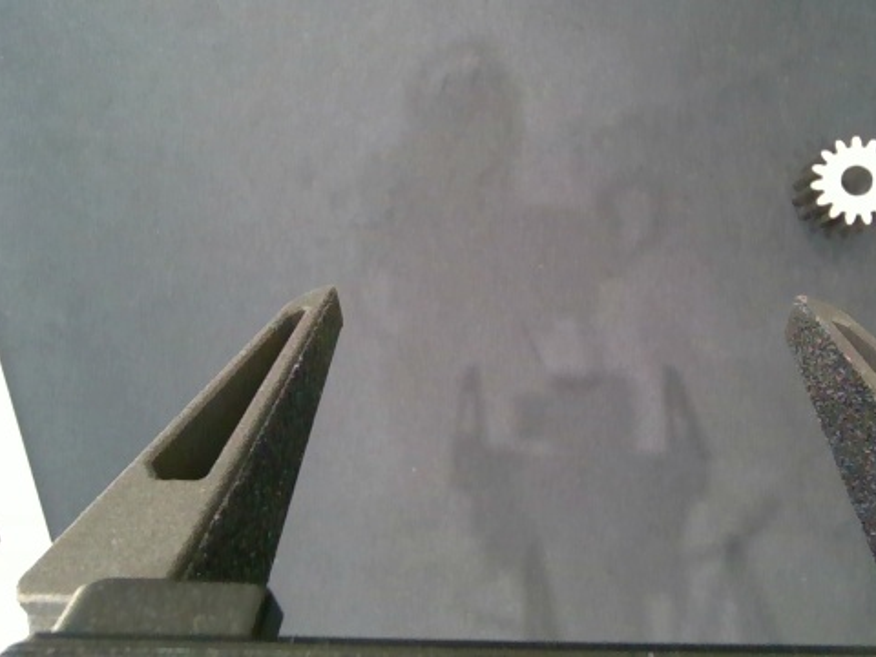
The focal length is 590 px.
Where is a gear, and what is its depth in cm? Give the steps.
Pixel: (853, 183)
Edge pixels: (850, 141), (858, 219)
Size in the image = √((858 - 850)² + (219 - 141)²) = 78 px
Actual size ≈ 3.7 cm
Distance = focal length · actual size / size in the image = 590 · 3.7 / 78 = 28.0 cm
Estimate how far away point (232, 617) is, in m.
0.060
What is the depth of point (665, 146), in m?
0.315
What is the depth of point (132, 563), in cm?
6.5
